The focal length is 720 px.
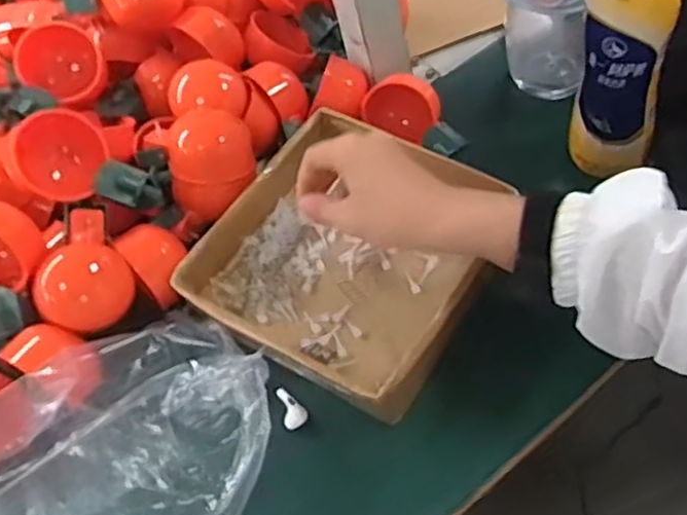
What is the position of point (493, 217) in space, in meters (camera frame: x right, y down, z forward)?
(0.094, -0.025, 0.442)

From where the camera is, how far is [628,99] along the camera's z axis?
0.493 meters

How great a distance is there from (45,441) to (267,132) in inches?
11.13

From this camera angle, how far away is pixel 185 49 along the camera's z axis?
67.7 centimetres

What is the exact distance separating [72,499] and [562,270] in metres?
0.338

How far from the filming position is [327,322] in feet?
1.742

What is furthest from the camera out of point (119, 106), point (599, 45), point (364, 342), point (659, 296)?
point (119, 106)

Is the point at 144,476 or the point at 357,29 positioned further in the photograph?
the point at 357,29

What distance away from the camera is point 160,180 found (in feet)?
1.895

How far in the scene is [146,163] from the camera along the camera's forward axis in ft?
1.957

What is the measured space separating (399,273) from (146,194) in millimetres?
194

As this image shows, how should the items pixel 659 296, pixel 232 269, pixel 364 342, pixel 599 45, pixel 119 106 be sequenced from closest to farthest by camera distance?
pixel 659 296 < pixel 599 45 < pixel 364 342 < pixel 232 269 < pixel 119 106

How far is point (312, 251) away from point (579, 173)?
226 mm

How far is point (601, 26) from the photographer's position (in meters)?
0.456

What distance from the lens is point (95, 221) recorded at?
1.777 feet

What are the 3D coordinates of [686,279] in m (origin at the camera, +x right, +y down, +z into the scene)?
(0.183, 0.012, 0.360)

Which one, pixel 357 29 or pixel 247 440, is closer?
pixel 247 440

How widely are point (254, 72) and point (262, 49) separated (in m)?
0.041

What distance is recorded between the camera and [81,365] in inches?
20.35

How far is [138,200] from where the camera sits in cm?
55.8

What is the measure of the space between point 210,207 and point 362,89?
0.158 metres

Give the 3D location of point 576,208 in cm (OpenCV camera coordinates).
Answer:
(13.8, -2.9, 41.1)

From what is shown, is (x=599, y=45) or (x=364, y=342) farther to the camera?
(x=364, y=342)
